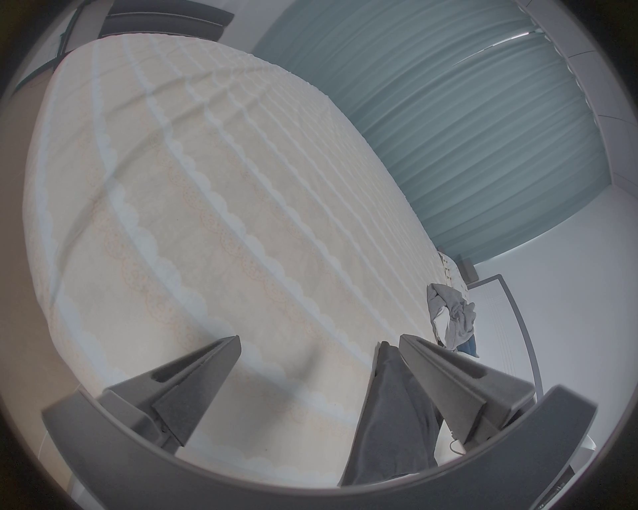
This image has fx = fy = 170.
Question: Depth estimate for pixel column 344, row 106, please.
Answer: Approximately 47.2 inches.

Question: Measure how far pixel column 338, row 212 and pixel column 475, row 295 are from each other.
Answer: Approximately 62.3 inches.

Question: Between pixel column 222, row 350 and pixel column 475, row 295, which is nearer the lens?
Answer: Pixel column 222, row 350.

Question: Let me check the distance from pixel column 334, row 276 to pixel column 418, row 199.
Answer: Approximately 60.2 inches.

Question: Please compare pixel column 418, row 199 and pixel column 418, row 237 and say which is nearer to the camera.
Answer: Pixel column 418, row 237.

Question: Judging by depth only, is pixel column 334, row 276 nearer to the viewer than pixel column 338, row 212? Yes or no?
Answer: Yes.

